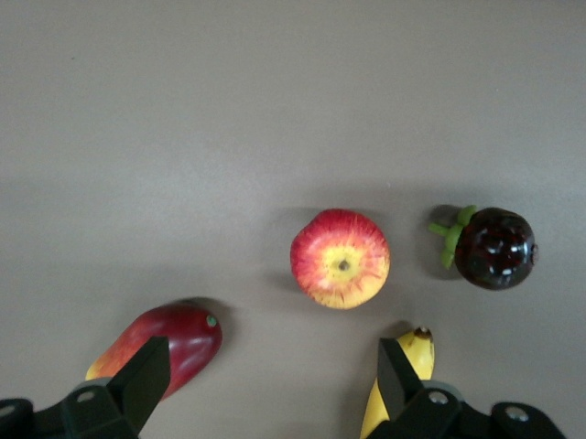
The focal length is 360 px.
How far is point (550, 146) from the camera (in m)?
0.290
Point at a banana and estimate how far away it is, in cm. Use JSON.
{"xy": [416, 343], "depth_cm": 28.0}
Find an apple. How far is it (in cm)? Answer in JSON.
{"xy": [341, 253], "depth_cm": 24.5}
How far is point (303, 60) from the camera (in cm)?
29.8
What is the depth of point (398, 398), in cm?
12.0
